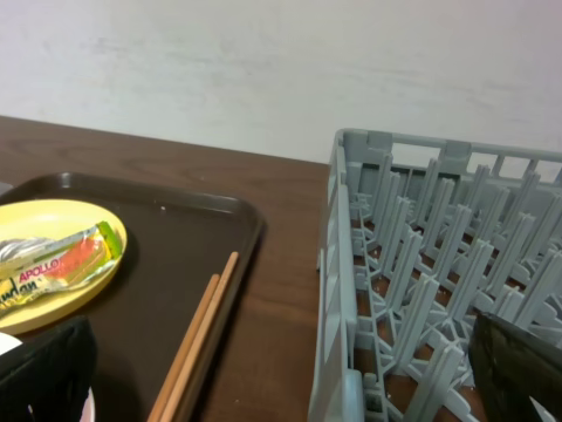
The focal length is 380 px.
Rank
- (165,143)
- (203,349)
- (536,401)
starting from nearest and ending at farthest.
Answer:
1. (536,401)
2. (203,349)
3. (165,143)

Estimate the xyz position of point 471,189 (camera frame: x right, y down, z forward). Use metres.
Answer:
(0.225, -0.026, 0.451)

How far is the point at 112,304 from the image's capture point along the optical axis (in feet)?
1.04

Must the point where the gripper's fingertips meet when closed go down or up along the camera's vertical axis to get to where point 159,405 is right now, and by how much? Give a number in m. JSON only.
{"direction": "down", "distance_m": 0.091}

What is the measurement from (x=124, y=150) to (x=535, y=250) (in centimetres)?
56.7

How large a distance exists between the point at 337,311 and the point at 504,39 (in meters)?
0.47

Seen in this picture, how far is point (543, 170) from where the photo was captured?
0.45 m

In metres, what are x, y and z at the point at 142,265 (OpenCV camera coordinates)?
(-0.133, 0.052, 0.362)

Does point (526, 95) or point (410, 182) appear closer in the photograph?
point (410, 182)

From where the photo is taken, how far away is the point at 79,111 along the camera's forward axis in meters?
0.65

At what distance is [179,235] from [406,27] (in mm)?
396

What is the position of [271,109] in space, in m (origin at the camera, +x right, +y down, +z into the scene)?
(-0.015, -0.156, 0.585)

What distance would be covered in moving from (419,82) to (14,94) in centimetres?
67.3

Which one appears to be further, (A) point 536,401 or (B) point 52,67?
(B) point 52,67

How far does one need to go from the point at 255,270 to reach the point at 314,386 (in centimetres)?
13.5

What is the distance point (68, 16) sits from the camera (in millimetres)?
575

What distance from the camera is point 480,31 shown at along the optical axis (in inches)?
19.24

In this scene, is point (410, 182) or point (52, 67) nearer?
point (410, 182)

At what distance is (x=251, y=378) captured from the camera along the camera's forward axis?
0.894ft

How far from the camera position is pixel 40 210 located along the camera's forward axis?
39.7 cm

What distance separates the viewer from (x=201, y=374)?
26.5cm

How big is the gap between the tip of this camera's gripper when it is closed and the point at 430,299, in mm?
178

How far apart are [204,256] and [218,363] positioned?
127mm

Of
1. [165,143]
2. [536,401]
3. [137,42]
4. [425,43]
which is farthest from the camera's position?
[165,143]

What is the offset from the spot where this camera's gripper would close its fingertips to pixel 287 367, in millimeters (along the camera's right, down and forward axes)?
(6, 82, 188)

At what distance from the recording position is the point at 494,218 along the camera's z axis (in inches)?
16.48

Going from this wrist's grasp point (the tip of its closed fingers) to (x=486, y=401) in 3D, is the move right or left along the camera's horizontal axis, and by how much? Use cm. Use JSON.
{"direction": "right", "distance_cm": 4.9}
